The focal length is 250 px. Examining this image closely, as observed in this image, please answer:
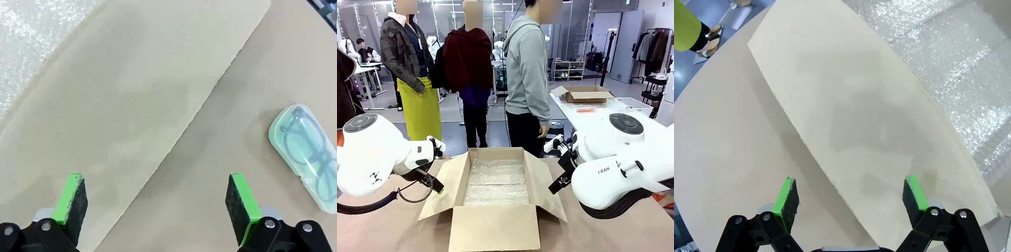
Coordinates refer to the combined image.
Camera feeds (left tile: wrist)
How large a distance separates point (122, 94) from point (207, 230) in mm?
172

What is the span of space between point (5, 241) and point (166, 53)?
162 mm

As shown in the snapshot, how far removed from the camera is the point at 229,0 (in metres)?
0.212

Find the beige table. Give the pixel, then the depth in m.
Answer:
(230, 125), 0.264 m

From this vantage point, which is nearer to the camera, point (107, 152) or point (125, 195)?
point (107, 152)

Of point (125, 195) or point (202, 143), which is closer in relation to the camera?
point (125, 195)

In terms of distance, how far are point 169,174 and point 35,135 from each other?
0.461 feet

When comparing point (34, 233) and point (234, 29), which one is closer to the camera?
point (34, 233)

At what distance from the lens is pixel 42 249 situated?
0.085 m

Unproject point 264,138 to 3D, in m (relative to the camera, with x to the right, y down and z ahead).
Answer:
(0.110, 0.015, 0.273)

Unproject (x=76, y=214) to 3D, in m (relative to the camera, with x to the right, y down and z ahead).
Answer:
(-0.045, 0.043, 0.112)

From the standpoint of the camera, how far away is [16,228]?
8.4cm

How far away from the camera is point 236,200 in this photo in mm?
120

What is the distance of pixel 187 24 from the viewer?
0.190 meters

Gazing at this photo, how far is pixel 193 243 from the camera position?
248 millimetres

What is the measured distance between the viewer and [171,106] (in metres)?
0.208

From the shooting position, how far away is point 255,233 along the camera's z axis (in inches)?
3.47

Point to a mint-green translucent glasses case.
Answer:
(312, 158)
